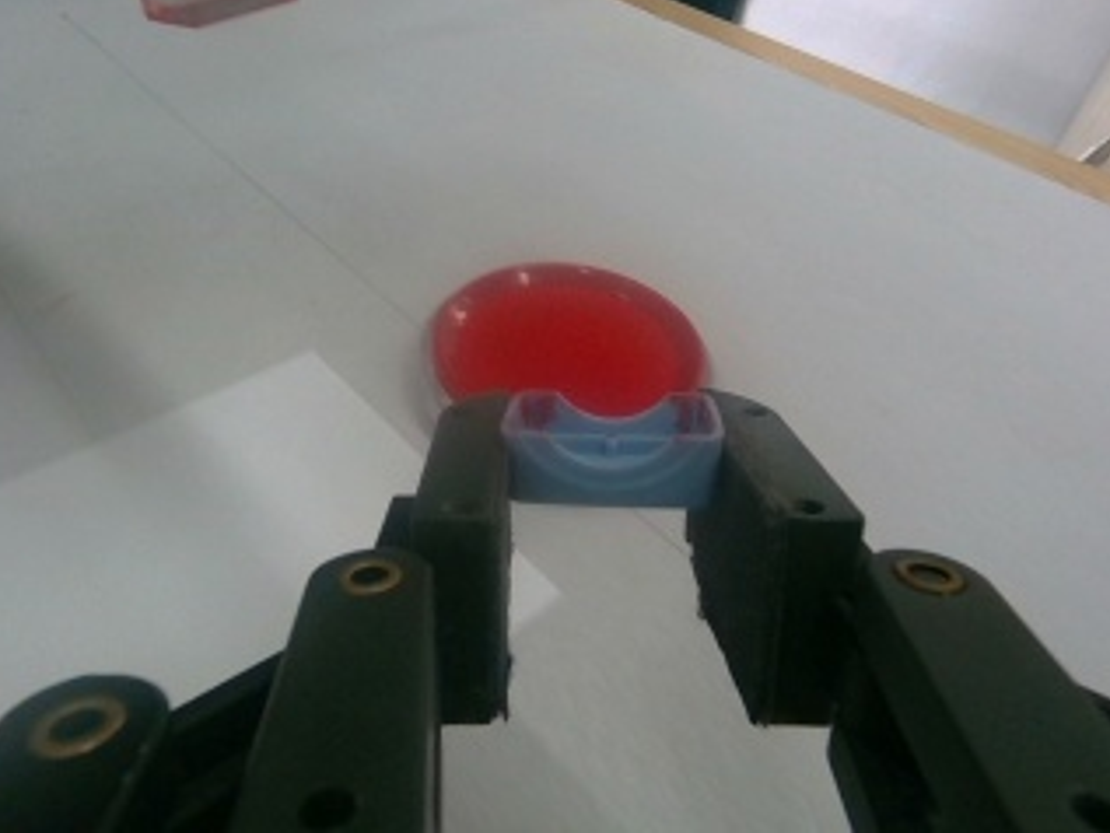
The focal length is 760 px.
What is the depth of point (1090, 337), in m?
0.259
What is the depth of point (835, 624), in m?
0.068
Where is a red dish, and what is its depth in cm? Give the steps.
Location: (547, 327)
Opposite edges: (436, 321), (700, 353)
Size in pixels = √((700 - 436)² + (353 - 321)²) = 266 px
Actual size ≈ 7.4 cm
Distance = focal length × actual size / size in pixels = 760 × 7.4 / 266 = 21.1 cm
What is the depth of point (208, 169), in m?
0.288
